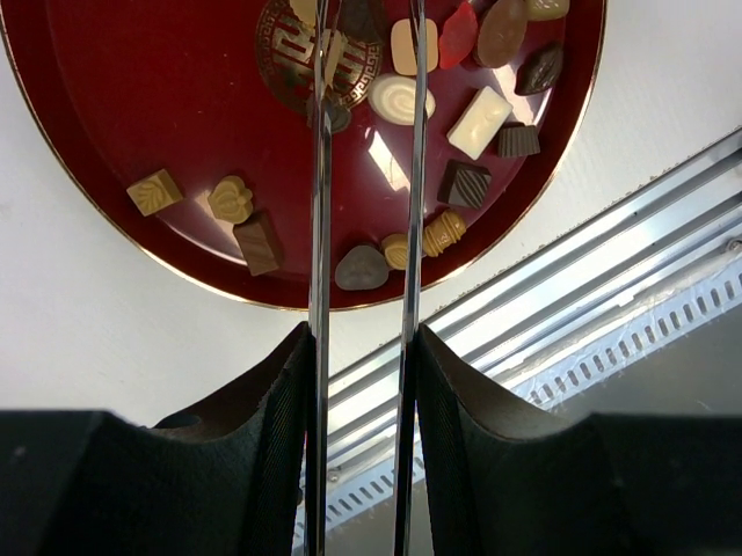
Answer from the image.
[request] Sorting the image centre and the cream-white bar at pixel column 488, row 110 by x ascending, which comes first, the object or the centre?
[reply] The centre.
[request] If you counted objects on each side of the photo's vertical midline, which side's count, left or right, would leave out the cream-white bar?
[reply] Left.
[request] Where, left or right, would the plate at pixel column 191, row 87 be in a top-bottom flipped copy of the picture?
[reply] Left.
[request] With pixel columns counted from the left edge, is the plate at pixel column 191, row 87's column minus the centre column positive or negative?
[reply] Negative.
